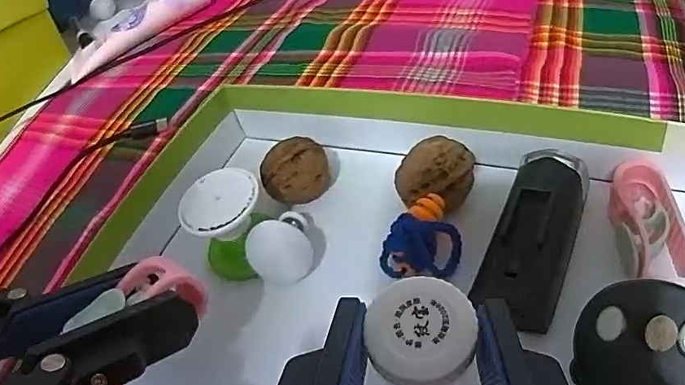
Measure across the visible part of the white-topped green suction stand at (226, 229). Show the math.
True span ≈ 4.3 cm
Endpoints: (211, 172), (241, 281)
Apparent span = √((241 − 211)² + (281 − 172)²) = 113 px
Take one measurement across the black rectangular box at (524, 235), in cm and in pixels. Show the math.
True span ≈ 2.6 cm
Endpoints: (497, 224), (571, 254)
Apparent span = √((571 − 497)² + (254 − 224)²) = 80 px
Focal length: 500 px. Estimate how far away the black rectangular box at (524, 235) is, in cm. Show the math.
Depth = focal length × true span ÷ apparent span = 500 × 2.6 ÷ 80 = 16.2 cm
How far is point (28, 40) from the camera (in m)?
0.353
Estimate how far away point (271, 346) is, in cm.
16.7
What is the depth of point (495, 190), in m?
0.199
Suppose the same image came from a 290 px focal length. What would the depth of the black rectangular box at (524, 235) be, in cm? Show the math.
Depth = focal length × true span ÷ apparent span = 290 × 2.6 ÷ 80 = 9.4 cm
